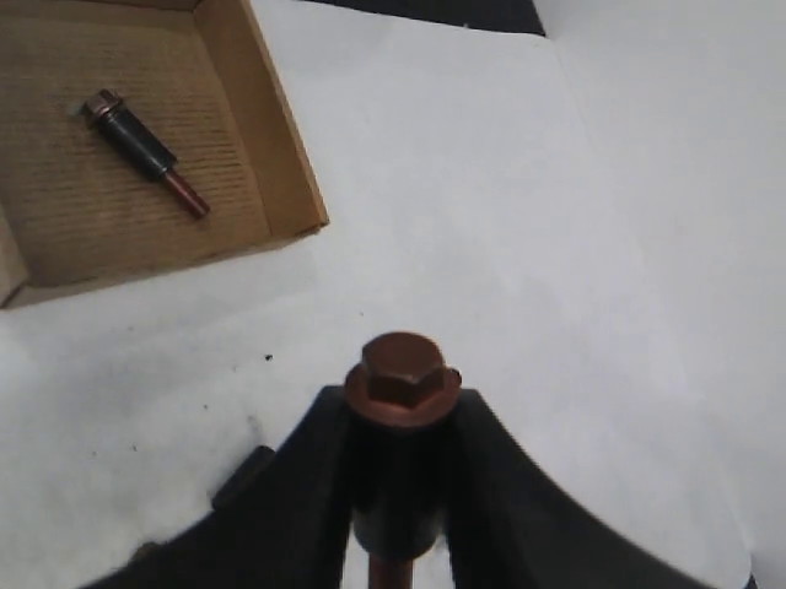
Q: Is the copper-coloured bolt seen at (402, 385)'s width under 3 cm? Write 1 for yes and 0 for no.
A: 1
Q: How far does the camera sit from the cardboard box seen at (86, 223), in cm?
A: 26.8 cm
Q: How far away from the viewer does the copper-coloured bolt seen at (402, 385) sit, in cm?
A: 9.8 cm
